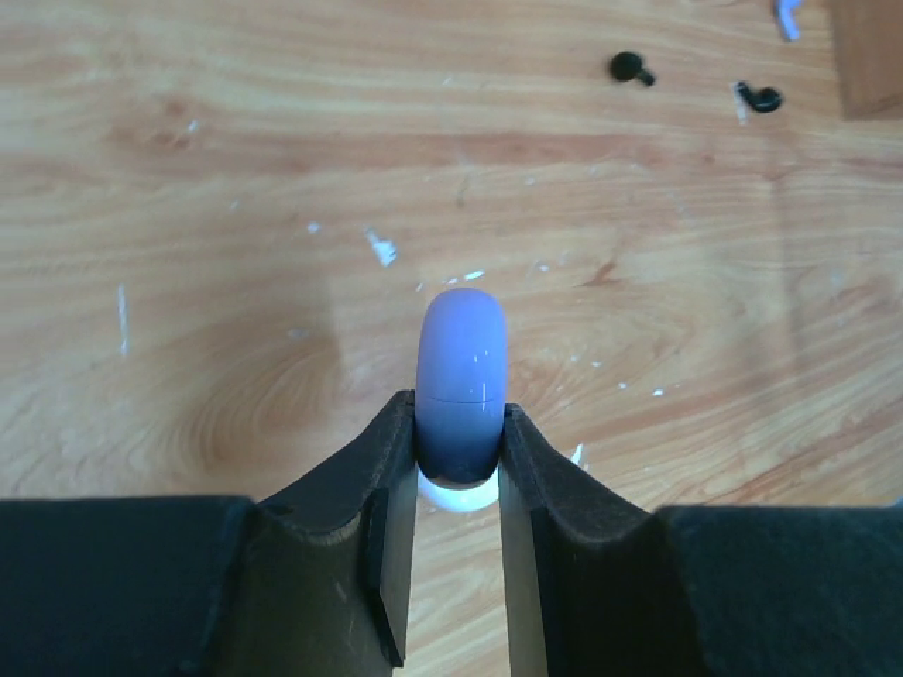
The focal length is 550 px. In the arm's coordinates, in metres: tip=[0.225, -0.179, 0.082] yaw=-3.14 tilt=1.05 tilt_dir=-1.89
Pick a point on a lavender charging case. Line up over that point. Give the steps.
Lavender charging case: pixel (462, 356)
Where the gripper would land: (367, 404)
Error right in the image: about -0.015 m (as if seen from straight overhead; perspective puts the point's pixel right of the landing spot)
Error up in the image: about 0.013 m
Image right, in the arm's axes = (cos(yaw), sin(yaw)) = (cos(-3.14), sin(-3.14)) = (-1.000, -0.002)
Image up, in the arm's axes = (-sin(yaw), cos(yaw)) = (0.002, -1.000)
Move = error right * image right + error up * image up = -0.015 * (-1.000, -0.002) + 0.013 * (0.002, -1.000) = (0.015, -0.013) m
Target = tip + move = (0.225, -0.179) + (0.015, -0.013) = (0.240, -0.192) m
Length of the move = sqrt(0.015^2 + (-0.013)^2) = 0.01985 m
Lined up before moving (within 0.02 m)? 0.01985 < 0.02, so yes
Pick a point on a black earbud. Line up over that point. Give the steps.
Black earbud: pixel (766, 99)
Where the gripper would land: (367, 404)
Error right in the image: about 0.242 m
Error up in the image: about 0.189 m
Image right, in the arm's axes = (cos(yaw), sin(yaw)) = (cos(-3.14), sin(-3.14)) = (-1.000, -0.002)
Image up, in the arm's axes = (-sin(yaw), cos(yaw)) = (0.002, -1.000)
Move = error right * image right + error up * image up = 0.242 * (-1.000, -0.002) + 0.189 * (0.002, -1.000) = (-0.242, -0.189) m
Target = tip + move = (0.225, -0.179) + (-0.242, -0.189) = (-0.017, -0.368) m
Length of the move = sqrt((-0.242)^2 + (-0.189)^2) = 0.307 m
Lined up before moving (within 0.02 m)? 0.307 >= 0.02, so no
